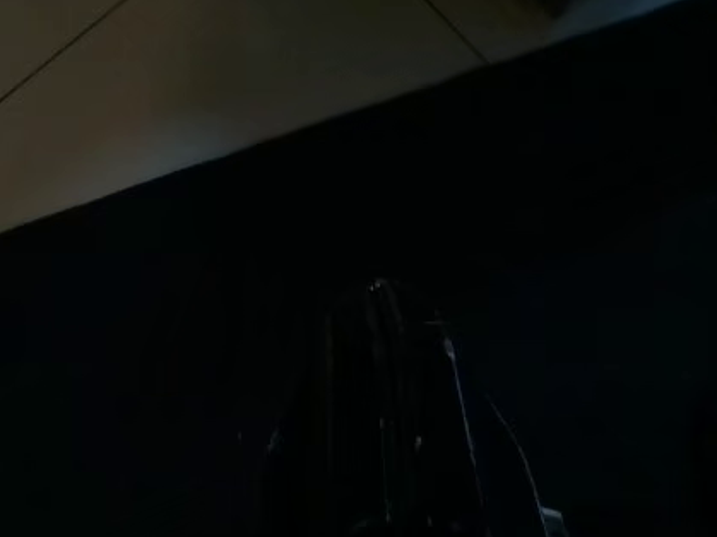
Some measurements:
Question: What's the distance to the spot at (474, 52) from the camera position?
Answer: 28.4 inches.

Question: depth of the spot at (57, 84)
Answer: 29.5 inches.

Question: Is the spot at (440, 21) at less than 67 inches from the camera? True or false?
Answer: True.

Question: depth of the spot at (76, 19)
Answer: 29.7 inches.

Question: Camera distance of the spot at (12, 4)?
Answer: 30.0 inches.

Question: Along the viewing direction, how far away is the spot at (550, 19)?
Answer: 28.1 inches.

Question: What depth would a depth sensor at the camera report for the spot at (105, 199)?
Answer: 28.7 inches.

